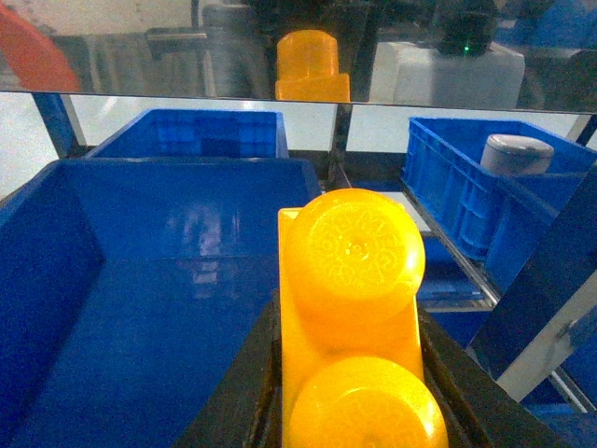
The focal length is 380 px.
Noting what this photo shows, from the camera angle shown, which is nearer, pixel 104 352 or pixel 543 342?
pixel 543 342

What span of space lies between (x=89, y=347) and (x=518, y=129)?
108.3cm

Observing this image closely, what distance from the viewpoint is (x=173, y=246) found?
0.603m

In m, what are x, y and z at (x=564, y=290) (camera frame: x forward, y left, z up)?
(0.210, -0.146, -0.034)

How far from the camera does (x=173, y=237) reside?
59.4 cm

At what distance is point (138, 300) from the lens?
535 mm

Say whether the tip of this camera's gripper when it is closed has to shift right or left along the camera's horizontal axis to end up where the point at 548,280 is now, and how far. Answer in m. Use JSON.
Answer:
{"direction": "right", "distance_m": 0.134}

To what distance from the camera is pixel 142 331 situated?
49.0 cm

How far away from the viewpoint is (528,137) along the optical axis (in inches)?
35.21

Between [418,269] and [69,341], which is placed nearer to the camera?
[418,269]

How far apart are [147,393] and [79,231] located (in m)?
0.260

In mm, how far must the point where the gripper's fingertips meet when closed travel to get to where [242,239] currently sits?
520

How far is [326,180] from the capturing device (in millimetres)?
999

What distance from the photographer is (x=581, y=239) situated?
0.197 meters

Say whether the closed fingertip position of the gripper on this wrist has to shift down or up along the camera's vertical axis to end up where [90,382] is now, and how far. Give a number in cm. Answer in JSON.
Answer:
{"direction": "down", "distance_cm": 15.1}

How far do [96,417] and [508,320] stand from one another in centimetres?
41.1

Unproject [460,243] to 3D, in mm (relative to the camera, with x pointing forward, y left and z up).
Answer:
(724, -298, -23)

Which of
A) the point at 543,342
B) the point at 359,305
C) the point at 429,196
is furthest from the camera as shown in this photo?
the point at 429,196

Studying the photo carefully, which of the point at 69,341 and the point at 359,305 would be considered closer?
the point at 359,305

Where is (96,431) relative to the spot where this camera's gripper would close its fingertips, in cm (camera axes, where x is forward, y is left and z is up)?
(28.4, 22.4, -18.5)

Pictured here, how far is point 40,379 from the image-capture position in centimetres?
42.1

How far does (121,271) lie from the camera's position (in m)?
0.582

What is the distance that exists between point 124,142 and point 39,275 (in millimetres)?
387

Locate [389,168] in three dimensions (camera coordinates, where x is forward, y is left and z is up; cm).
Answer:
(104.6, -23.2, 17.5)

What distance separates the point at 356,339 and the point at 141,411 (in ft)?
1.375

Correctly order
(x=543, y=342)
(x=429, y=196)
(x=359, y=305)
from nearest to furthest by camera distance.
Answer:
1. (x=359, y=305)
2. (x=543, y=342)
3. (x=429, y=196)

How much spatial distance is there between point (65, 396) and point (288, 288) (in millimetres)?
459
